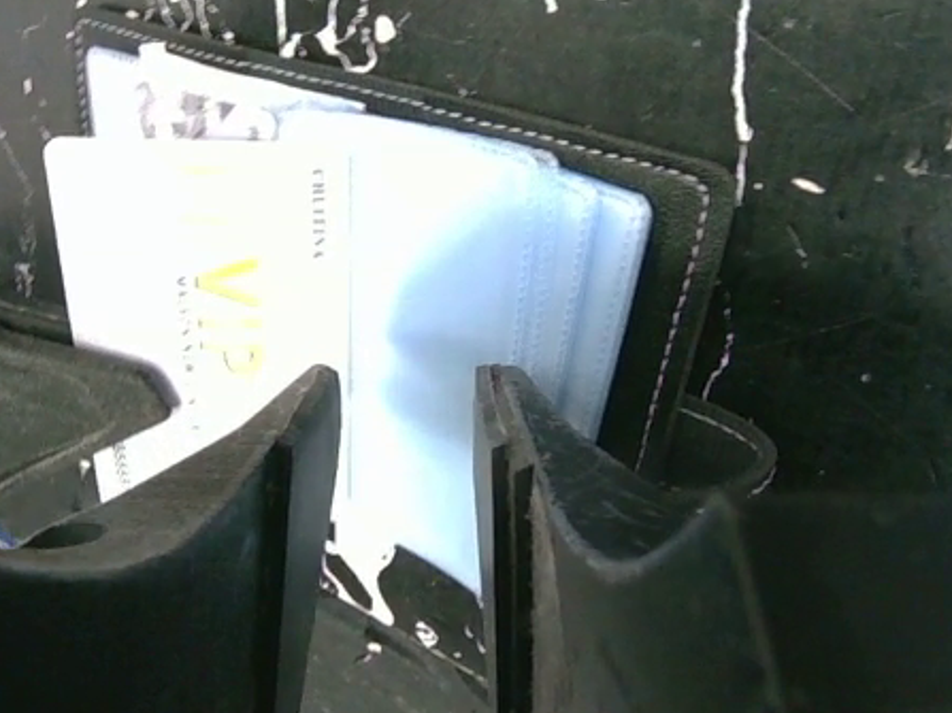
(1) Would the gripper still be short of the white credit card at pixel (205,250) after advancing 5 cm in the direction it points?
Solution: nope
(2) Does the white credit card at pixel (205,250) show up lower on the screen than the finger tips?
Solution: Nope.
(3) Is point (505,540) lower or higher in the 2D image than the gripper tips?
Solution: Point (505,540) is lower in the 2D image.
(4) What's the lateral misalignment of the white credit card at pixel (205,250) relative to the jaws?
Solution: Estimate: 4 cm to the left.
